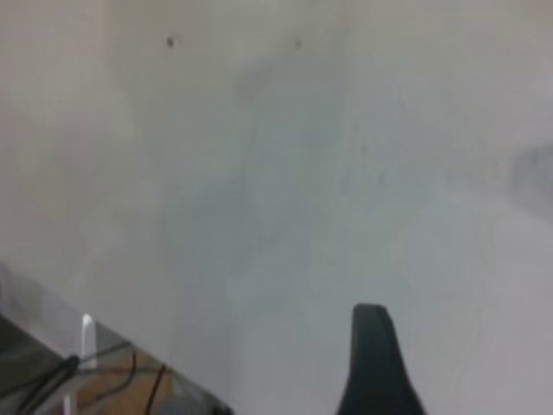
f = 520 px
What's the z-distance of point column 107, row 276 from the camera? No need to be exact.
407 millimeters
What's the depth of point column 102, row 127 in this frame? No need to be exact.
357 millimeters
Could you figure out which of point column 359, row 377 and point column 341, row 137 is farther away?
point column 341, row 137
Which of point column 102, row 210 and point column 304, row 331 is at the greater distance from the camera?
point column 102, row 210
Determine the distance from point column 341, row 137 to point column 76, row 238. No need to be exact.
249 millimeters
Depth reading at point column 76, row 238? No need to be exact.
414 millimeters
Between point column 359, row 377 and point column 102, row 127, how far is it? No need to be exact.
307 millimeters
